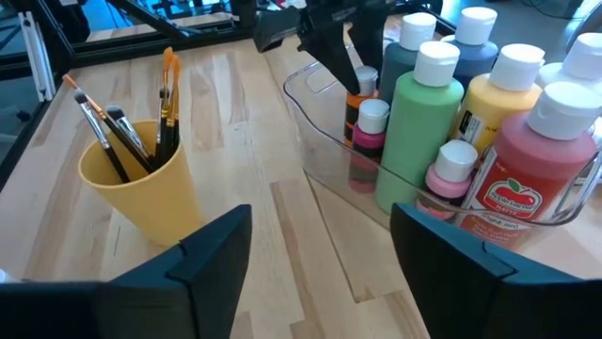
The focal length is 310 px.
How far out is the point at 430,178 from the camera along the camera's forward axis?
246 mm

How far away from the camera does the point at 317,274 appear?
0.277 metres

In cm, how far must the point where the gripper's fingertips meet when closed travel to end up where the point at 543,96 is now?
14.7

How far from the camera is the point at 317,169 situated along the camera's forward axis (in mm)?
358

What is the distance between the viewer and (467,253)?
0.070 meters

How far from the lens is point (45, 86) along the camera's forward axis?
0.513 m

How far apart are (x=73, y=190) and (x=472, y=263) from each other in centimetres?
43.0

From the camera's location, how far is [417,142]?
0.241 meters

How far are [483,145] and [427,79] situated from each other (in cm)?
6.6

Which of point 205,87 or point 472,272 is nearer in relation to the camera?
point 472,272

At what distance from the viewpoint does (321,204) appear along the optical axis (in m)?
0.331

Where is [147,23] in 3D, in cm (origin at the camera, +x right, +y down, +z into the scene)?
(-28.7, -27.3, 57.3)

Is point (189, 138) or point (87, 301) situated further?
point (189, 138)

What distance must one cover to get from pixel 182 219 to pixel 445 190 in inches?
9.07

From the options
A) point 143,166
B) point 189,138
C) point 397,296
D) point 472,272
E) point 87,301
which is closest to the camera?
point 87,301

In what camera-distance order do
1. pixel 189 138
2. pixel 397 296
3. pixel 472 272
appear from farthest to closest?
pixel 189 138
pixel 397 296
pixel 472 272

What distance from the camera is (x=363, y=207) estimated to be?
0.323 meters

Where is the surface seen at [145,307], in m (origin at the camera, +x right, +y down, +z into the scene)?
(-0.022, 0.020, 0.043)

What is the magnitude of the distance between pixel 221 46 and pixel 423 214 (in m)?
0.619

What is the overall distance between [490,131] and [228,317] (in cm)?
22.1

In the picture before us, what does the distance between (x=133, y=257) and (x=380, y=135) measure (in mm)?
266

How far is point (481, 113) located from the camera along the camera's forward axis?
219 millimetres

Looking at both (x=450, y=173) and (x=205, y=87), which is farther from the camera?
(x=205, y=87)

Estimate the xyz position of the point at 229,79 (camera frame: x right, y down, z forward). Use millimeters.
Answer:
(-120, -153, 528)

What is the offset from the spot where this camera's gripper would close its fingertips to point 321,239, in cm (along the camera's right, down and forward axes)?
(1.0, 5.1, 19.2)

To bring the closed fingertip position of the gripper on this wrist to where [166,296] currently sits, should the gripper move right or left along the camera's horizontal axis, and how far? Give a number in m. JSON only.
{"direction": "left", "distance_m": 0.032}

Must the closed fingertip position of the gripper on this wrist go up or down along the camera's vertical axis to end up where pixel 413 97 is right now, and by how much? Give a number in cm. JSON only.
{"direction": "up", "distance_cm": 7.0}
